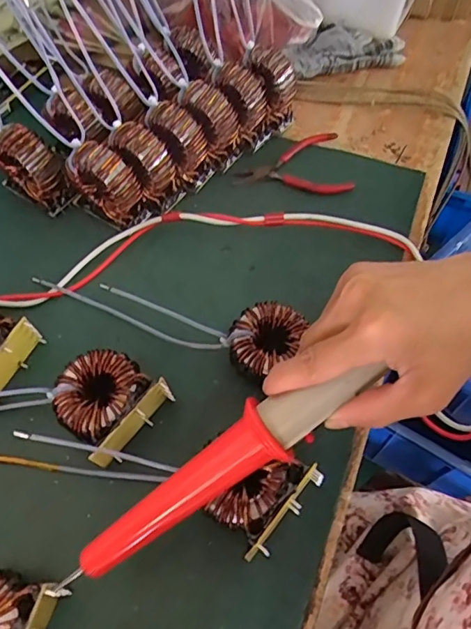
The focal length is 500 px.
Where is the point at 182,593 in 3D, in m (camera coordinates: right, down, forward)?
(-0.036, 0.192, 0.340)

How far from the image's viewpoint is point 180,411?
404 millimetres

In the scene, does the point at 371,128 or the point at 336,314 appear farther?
the point at 371,128

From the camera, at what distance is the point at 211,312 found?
0.468 meters

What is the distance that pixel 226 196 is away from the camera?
507 mm

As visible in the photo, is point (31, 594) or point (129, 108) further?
point (129, 108)

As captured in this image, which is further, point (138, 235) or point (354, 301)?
point (138, 235)

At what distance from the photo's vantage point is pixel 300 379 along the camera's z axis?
272 mm

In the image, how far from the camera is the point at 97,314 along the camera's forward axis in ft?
1.460

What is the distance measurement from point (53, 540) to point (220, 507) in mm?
129

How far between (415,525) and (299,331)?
191 millimetres

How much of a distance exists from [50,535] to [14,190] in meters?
0.332

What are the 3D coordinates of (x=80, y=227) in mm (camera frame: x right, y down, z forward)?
(-153, -85, 488)

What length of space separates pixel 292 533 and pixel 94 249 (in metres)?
0.305

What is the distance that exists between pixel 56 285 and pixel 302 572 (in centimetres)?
31.6

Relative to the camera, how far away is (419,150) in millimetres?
525

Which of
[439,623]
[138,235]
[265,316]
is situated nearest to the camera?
[439,623]

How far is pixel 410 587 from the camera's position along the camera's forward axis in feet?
1.276

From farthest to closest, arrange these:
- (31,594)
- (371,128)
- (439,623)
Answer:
(371,128)
(31,594)
(439,623)

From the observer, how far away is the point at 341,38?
55.7 cm

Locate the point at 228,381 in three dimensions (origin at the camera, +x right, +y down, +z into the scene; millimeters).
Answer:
(-5, 55, 410)

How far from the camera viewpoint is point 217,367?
0.414m

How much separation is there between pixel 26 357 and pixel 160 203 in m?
0.189
